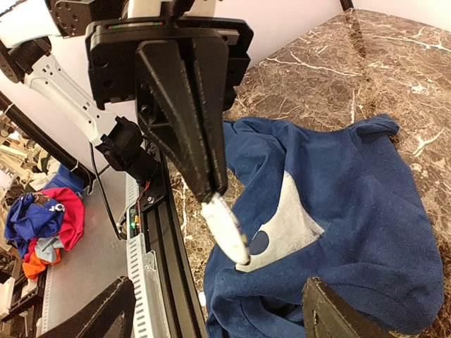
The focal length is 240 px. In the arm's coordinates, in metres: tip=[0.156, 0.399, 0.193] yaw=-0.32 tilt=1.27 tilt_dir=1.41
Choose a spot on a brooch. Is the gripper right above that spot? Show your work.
Brooch: pixel (227, 231)
Spot straight below the gripper: (289, 321)
Offset right in the picture ~ 0.006 m (measured in the arm's xy plane; from this camera angle, the point appears left of the landing spot)
Offset up in the picture ~ 0.025 m
Picture right, in the arm's axes = (cos(yaw), sin(yaw)) = (cos(-0.32), sin(-0.32)) = (0.949, -0.315)
Picture up, in the arm's axes = (-sin(yaw), cos(yaw)) = (0.315, 0.949)
Move = offset right * picture right + offset up * picture up = 0.006 * (0.949, -0.315) + 0.025 * (0.315, 0.949) = (0.014, 0.022) m
New position = tip + move = (0.156, 0.399) + (0.014, 0.022) = (0.170, 0.421) m
Length of the move = sqrt(0.014**2 + 0.022**2) = 0.026 m
Lined up (within 0.02 m)? 0.026 >= 0.02, so no
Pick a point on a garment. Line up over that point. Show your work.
Garment: pixel (352, 211)
Spot straight below the gripper: (289, 321)
Offset right in the picture ~ 0.082 m
Offset up in the picture ~ 0.101 m
Picture right, in the arm's axes = (cos(yaw), sin(yaw)) = (cos(-0.32), sin(-0.32)) = (0.949, -0.315)
Picture up, in the arm's axes = (-sin(yaw), cos(yaw)) = (0.315, 0.949)
Move = offset right * picture right + offset up * picture up = 0.082 * (0.949, -0.315) + 0.101 * (0.315, 0.949) = (0.110, 0.070) m
New position = tip + move = (0.156, 0.399) + (0.110, 0.070) = (0.266, 0.469) m
Length of the move = sqrt(0.110**2 + 0.070**2) = 0.130 m
Lined up before moving (within 0.02 m)? 0.130 >= 0.02, so no
